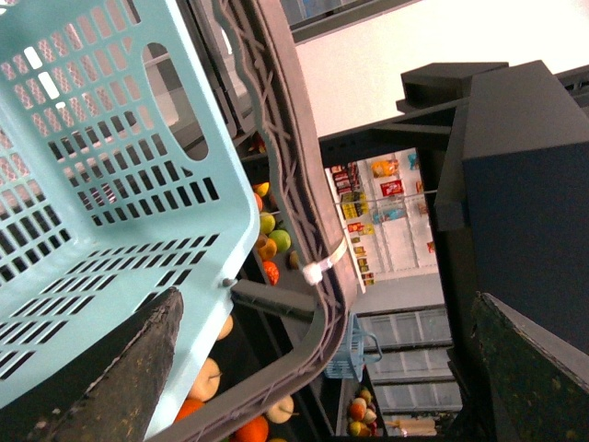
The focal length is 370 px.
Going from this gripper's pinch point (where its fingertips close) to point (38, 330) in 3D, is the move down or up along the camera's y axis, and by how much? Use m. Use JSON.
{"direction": "down", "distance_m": 0.057}

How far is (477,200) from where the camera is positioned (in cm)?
33.5

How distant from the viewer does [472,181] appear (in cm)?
32.9

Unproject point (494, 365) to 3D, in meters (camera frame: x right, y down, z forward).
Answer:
(0.051, 0.035, 0.091)

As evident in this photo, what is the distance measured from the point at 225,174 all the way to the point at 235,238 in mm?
63

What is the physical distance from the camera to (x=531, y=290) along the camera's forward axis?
14.08 inches

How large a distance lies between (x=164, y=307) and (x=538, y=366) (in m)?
0.085

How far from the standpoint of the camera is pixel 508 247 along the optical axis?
345 mm

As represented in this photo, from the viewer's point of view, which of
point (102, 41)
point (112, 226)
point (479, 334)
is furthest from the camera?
point (112, 226)

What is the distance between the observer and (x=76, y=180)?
1.231 ft

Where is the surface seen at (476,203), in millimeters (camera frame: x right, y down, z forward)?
(168, -20, 336)

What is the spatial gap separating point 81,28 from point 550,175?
407mm

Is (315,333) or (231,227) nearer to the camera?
(315,333)

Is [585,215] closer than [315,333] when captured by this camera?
No

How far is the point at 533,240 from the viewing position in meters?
0.335

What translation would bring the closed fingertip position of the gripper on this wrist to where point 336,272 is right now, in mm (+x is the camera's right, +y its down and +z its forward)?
(10, 0, 65)

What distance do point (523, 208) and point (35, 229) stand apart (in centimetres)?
44.8

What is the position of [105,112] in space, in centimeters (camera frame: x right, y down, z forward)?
(-17.1, -10.2, 33.1)

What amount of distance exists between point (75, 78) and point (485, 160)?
0.368 metres

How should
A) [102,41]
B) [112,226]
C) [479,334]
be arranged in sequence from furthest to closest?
[112,226] → [102,41] → [479,334]

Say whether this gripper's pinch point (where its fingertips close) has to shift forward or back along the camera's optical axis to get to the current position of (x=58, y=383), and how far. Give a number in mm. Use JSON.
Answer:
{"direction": "back", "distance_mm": 37}

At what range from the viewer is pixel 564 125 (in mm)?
325

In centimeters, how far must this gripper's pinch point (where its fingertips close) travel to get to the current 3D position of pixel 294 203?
5.7

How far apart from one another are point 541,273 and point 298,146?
1.052 feet

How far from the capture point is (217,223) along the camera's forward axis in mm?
362

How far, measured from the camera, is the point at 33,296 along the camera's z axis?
317 mm
